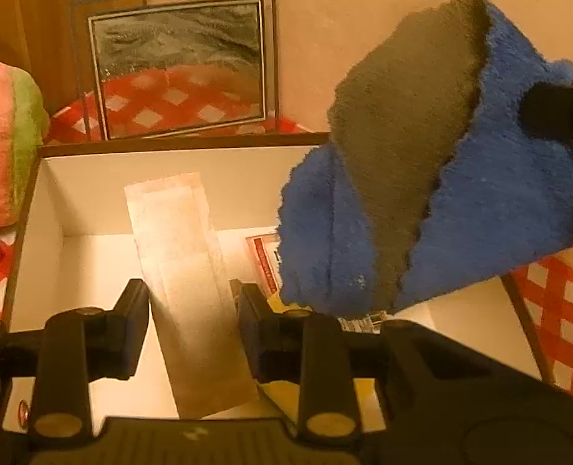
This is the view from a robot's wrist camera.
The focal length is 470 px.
Q1. Locate the open white cardboard box and estimate the distance from the camera (metres). If it isn't there, say "missing".
A1. [35, 232], 0.310m

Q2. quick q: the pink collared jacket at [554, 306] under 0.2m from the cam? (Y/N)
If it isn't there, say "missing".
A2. missing

